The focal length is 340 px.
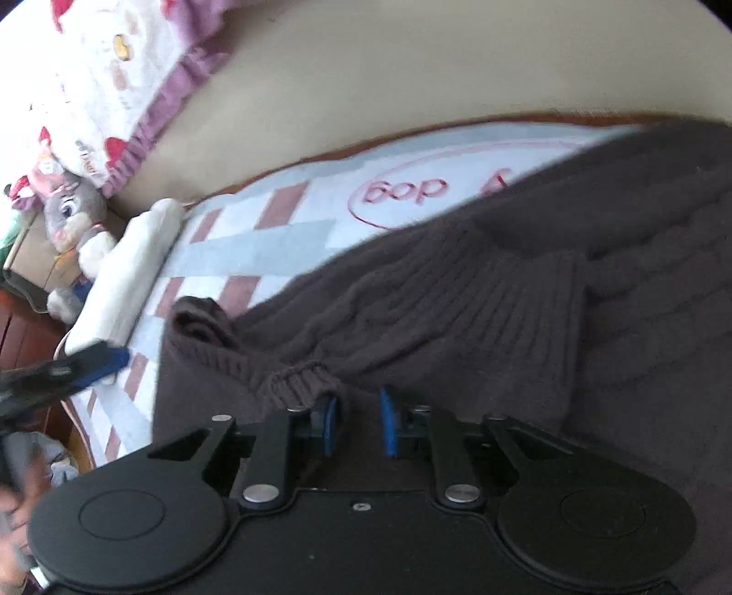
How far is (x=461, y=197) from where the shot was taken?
0.720ft

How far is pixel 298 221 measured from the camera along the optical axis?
1.053ft

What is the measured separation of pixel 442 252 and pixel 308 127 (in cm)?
26.8

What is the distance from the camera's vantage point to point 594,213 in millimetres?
145

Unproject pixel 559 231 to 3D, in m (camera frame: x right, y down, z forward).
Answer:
(0.105, -0.048, 0.156)

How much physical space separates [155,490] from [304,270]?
240mm

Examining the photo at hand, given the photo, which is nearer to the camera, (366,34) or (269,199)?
(366,34)

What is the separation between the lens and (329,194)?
12.35 inches

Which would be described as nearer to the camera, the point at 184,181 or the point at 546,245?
the point at 546,245

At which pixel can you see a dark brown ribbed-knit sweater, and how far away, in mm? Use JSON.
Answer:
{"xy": [480, 298], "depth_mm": 157}

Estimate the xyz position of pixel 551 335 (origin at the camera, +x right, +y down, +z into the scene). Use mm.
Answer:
(82, 6, 132)

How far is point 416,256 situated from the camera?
182 millimetres

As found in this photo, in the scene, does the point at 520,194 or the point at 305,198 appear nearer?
the point at 520,194

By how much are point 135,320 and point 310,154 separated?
0.40 metres

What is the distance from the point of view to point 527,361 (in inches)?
5.24

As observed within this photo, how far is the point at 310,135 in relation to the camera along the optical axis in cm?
35.2

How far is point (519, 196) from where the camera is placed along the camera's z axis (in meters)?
0.17

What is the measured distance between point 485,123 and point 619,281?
0.624ft
